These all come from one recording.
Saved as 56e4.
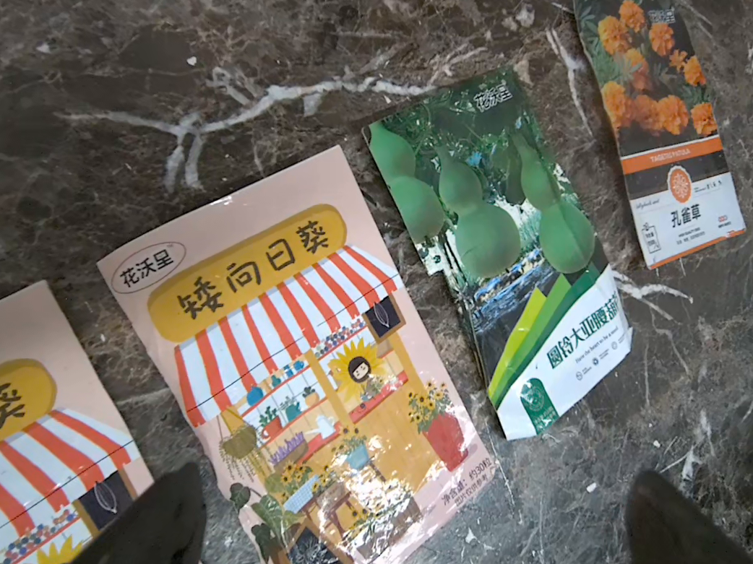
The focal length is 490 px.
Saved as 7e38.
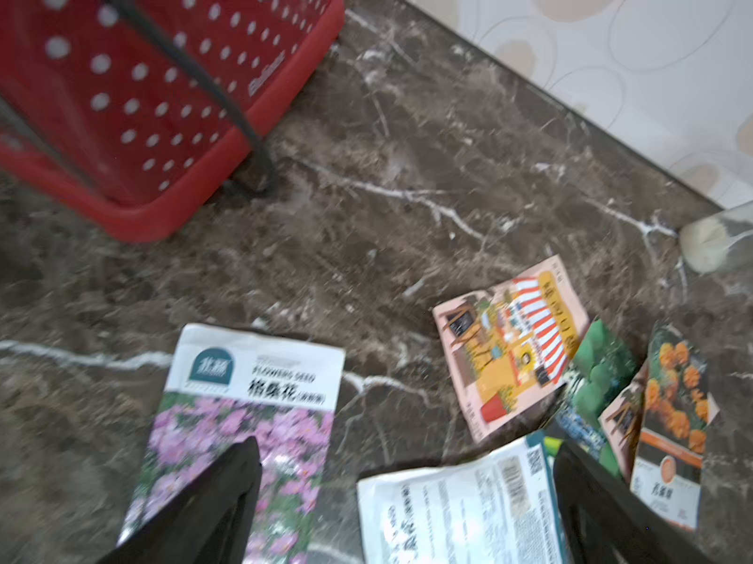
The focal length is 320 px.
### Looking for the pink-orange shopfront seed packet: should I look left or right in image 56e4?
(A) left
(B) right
A

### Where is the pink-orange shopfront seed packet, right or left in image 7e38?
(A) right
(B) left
A

